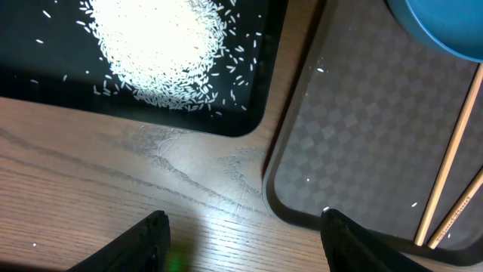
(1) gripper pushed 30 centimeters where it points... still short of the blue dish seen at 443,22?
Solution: No.
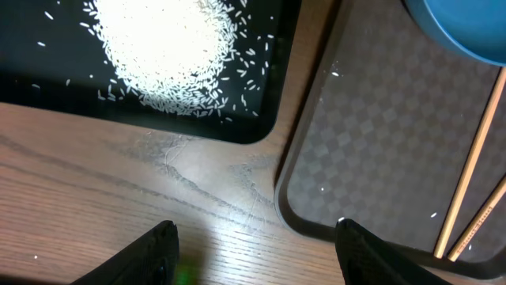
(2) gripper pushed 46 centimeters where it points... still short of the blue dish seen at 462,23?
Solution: No.
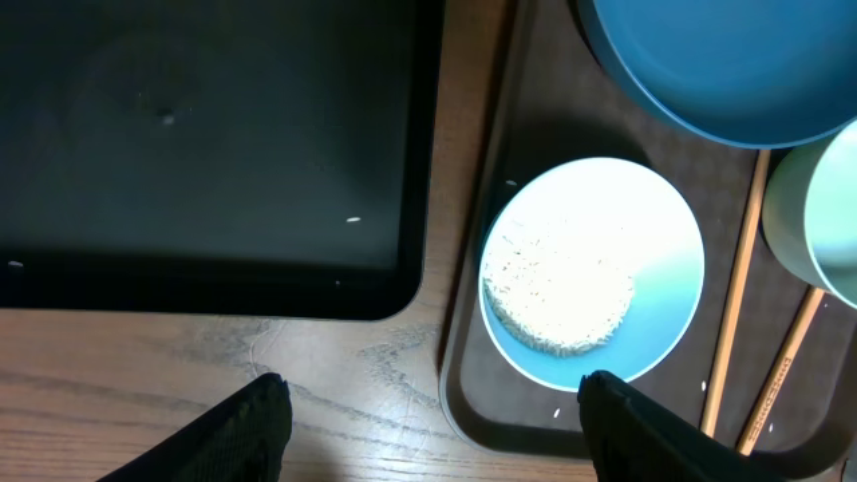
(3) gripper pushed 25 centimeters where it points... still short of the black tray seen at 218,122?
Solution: No.
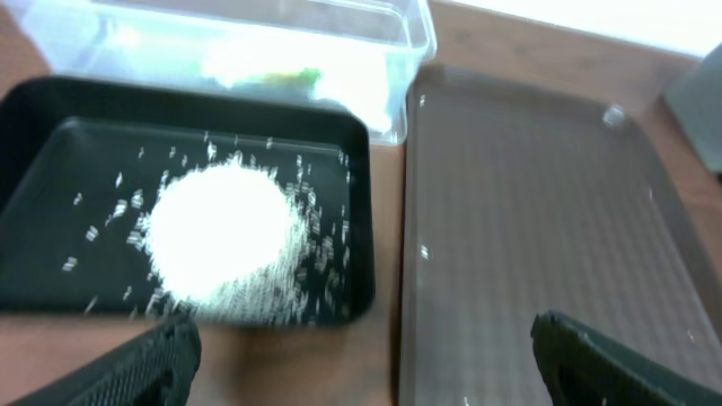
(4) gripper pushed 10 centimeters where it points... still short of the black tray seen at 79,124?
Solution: Yes.
